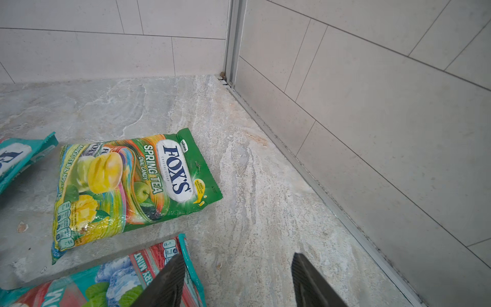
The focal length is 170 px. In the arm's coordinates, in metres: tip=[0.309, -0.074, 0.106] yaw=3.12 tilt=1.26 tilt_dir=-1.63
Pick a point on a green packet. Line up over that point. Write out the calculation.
Green packet: at (132, 183)
Spot straight below the gripper: (220, 300)
Gap right in the image ~ -0.106 m
Gap up in the image ~ 0.093 m
Image right, in the arm's axes = (cos(yaw), sin(yaw)) = (cos(3.12), sin(3.12)) = (-1.000, 0.022)
Image up, in the arm's axes = (-sin(yaw), cos(yaw)) = (-0.022, -1.000)
Move = gap right * image right + gap up * image up = -0.106 * (-1.000, 0.022) + 0.093 * (-0.022, -1.000) = (0.104, -0.095) m
Goal = tip + move = (0.309, -0.074) + (0.104, -0.095) = (0.413, -0.169) m
Length of the move = sqrt(0.104**2 + (-0.095)**2) = 0.141 m
Lined up to begin with (within 0.02 m)? 0.141 >= 0.02, so no
